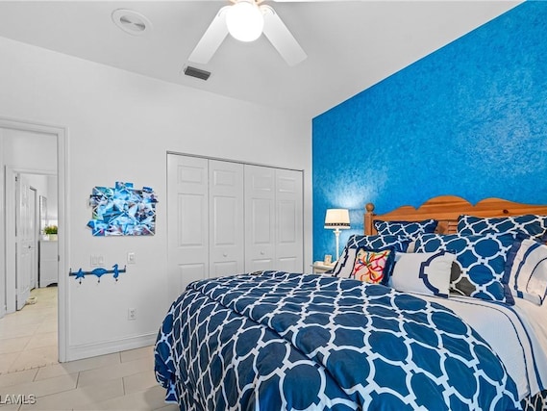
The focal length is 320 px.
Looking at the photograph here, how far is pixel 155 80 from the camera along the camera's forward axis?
11.2 ft

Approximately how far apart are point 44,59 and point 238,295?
9.22 feet

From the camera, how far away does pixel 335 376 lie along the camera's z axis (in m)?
1.02

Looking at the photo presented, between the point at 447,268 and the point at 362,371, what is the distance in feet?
4.10

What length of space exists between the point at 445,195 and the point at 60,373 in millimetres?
3545

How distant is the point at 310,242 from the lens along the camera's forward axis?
14.9ft

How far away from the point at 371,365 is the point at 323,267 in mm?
2629

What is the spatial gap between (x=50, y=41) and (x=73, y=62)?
244mm

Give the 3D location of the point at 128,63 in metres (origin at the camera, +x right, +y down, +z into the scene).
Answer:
(-1.41, -1.38, 3.12)

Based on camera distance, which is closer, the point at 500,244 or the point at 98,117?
the point at 500,244

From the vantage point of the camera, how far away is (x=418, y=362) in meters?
1.11

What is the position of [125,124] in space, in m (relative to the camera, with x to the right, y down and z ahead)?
(-1.49, -0.82, 3.25)

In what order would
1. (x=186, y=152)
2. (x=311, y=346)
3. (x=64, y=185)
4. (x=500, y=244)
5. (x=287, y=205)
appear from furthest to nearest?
(x=287, y=205), (x=186, y=152), (x=64, y=185), (x=500, y=244), (x=311, y=346)

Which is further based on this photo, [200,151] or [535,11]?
[200,151]

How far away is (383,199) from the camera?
343cm

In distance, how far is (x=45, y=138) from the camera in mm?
4783

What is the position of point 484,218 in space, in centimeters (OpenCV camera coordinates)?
(155, 9, 233)

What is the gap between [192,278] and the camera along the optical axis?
3631 millimetres

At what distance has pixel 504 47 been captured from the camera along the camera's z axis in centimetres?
242

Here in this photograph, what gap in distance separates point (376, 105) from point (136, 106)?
2.56m

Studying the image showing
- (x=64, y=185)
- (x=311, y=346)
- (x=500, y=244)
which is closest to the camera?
(x=311, y=346)

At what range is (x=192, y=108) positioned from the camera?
3643 mm

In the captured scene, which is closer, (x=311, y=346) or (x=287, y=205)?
(x=311, y=346)
